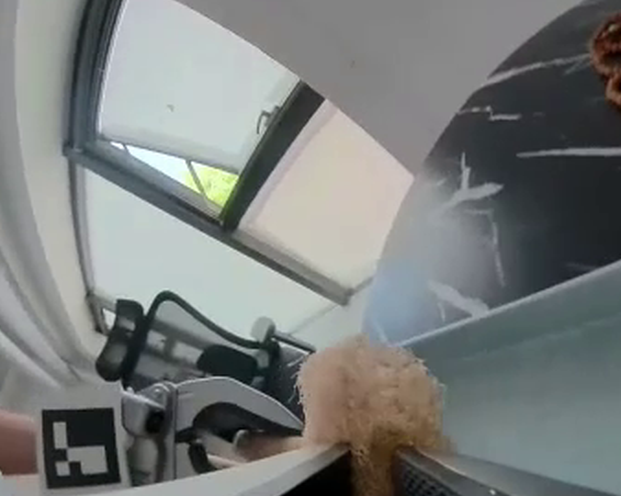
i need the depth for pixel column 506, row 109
It's roughly 25.5 cm from the lens.
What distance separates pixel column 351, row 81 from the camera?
I'd say 60.8 cm.
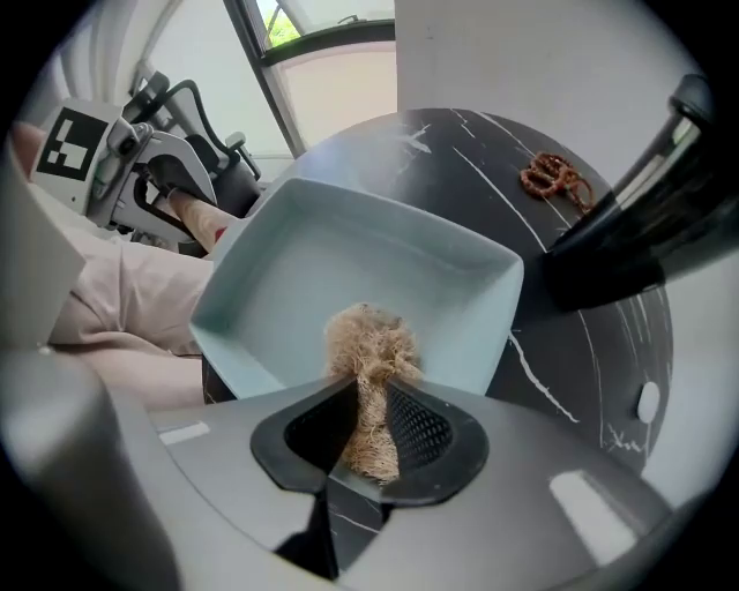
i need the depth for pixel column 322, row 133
It's roughly 96.8 cm from the lens.
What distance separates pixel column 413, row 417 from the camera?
I'd say 7.6 cm.
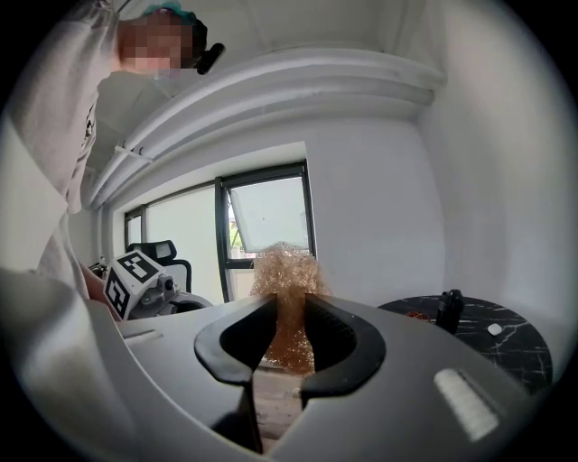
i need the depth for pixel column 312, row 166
It's roughly 90.0 cm from the lens.
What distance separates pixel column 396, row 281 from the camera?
I'd say 76.8 cm.
